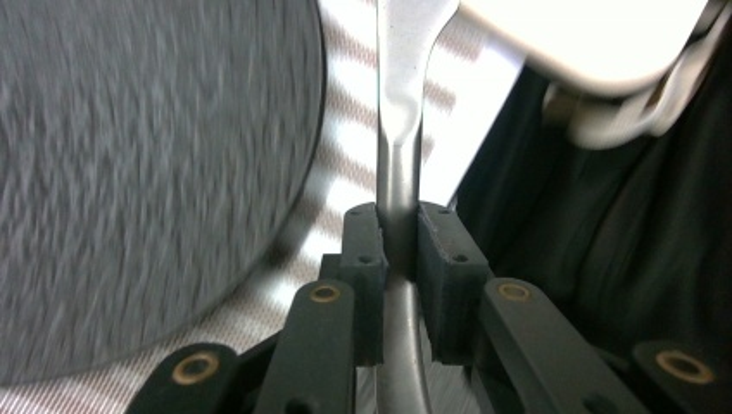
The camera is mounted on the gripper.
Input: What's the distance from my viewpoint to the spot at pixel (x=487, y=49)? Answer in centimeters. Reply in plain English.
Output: The spot at pixel (x=487, y=49) has a depth from the camera of 16 centimeters.
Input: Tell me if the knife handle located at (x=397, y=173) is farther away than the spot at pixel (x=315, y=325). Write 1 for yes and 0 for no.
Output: 1
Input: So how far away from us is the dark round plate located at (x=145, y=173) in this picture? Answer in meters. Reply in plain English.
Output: The estimated depth of the dark round plate located at (x=145, y=173) from the camera is 0.14 meters.
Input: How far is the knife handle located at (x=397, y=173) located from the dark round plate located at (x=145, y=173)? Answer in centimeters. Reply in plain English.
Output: The dark round plate located at (x=145, y=173) lies at a distance from the knife handle located at (x=397, y=173) of about 9 centimeters.
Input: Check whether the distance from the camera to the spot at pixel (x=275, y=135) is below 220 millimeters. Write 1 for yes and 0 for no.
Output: 1
